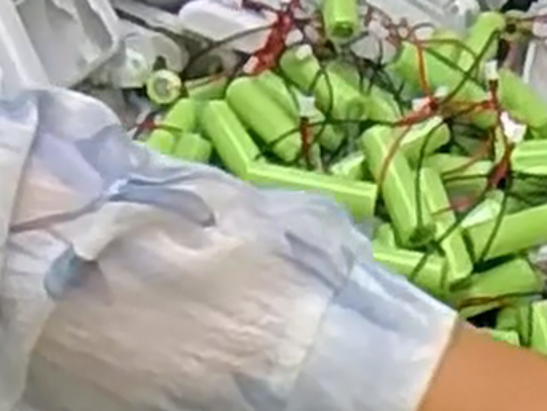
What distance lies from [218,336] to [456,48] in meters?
0.20

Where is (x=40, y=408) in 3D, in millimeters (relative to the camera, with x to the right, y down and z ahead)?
(-69, 61, 373)

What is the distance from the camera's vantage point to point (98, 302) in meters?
0.34

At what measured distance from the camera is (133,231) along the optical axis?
1.100 feet

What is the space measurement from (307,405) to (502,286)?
0.13 meters

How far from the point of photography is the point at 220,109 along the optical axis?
491 mm

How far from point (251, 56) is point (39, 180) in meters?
0.18

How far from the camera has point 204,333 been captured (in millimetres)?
336

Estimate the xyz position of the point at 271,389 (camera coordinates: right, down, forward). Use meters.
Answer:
(0.000, 0.050, 0.334)

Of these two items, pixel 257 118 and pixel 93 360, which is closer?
pixel 93 360

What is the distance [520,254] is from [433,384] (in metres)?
0.12

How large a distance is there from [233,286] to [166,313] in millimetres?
20

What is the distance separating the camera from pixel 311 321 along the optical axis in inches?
13.16

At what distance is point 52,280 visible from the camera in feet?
1.08

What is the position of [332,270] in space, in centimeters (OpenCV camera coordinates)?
(1.7, 1.8, 34.3)

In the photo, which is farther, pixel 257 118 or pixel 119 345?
pixel 257 118

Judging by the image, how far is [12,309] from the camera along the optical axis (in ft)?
1.10

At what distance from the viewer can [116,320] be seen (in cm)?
33.7

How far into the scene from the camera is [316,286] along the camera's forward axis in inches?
13.30
